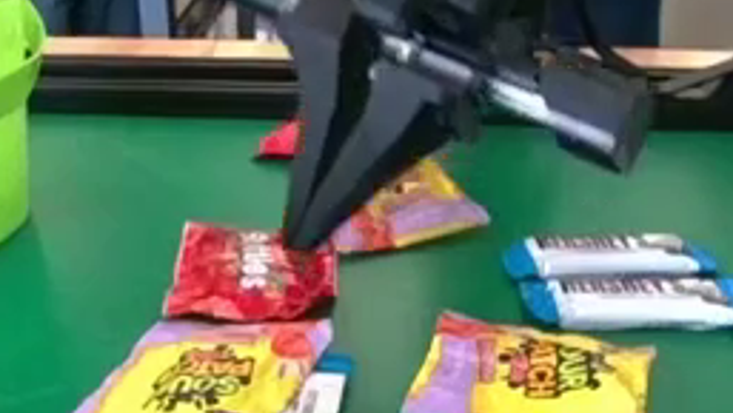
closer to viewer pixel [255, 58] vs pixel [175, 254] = pixel [175, 254]
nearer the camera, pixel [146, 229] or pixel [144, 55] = pixel [146, 229]
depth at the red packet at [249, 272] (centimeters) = 40.4
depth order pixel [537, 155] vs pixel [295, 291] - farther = pixel [537, 155]
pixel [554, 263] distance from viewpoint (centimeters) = 40.9
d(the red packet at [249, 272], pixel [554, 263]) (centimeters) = 13.3
